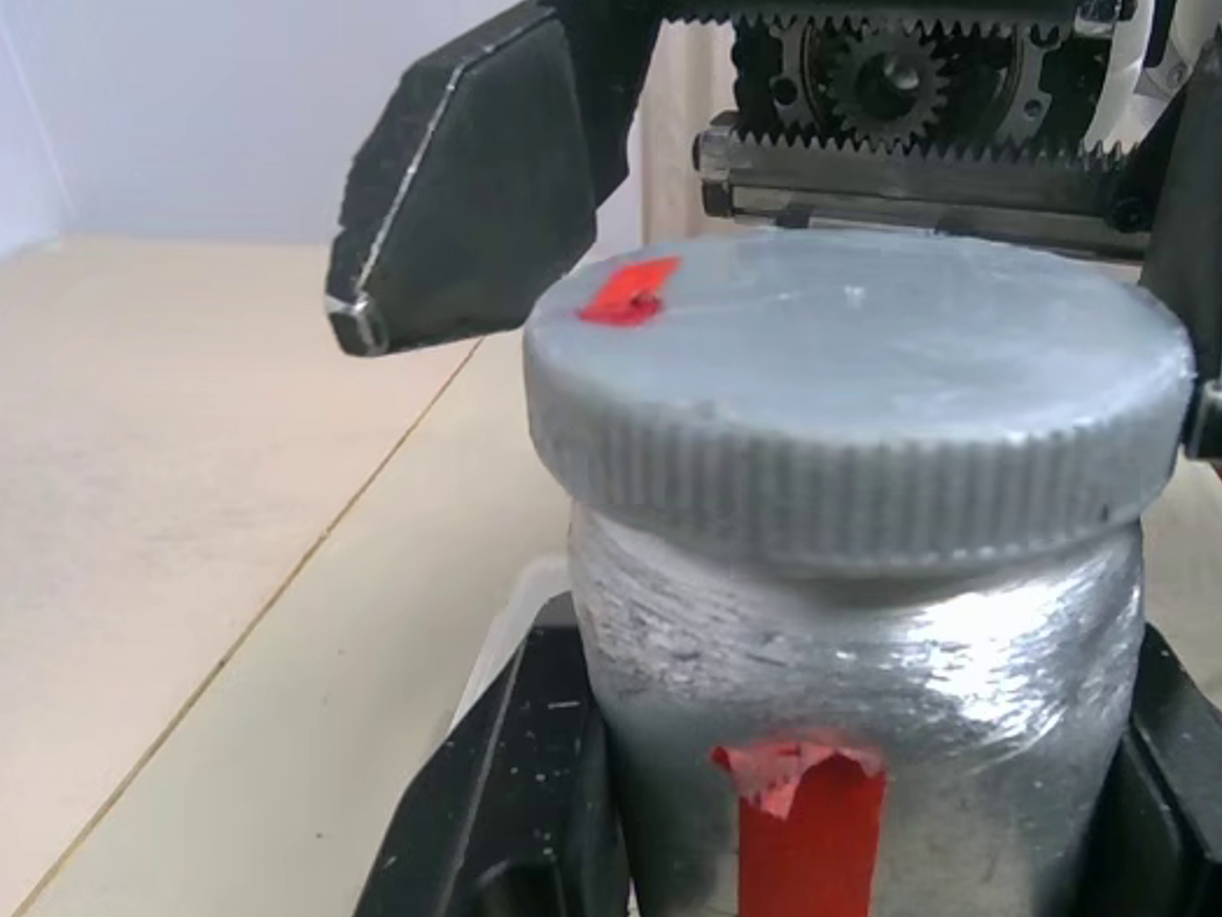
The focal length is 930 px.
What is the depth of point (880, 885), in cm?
6.4
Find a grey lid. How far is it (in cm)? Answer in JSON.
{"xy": [840, 400], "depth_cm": 5.4}
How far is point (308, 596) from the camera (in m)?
0.297
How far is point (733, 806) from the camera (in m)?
0.064
